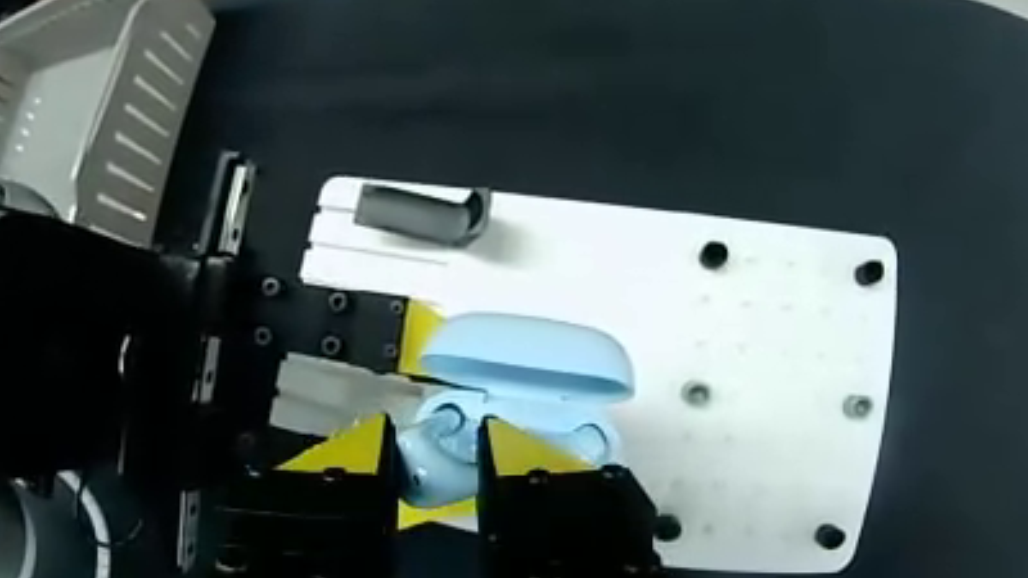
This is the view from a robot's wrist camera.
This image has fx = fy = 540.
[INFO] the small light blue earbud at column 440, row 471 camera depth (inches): 3.9
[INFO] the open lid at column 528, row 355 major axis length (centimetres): 4.3
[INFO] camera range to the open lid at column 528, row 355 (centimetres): 10.9
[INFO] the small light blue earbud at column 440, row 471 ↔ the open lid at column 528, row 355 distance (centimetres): 3.0
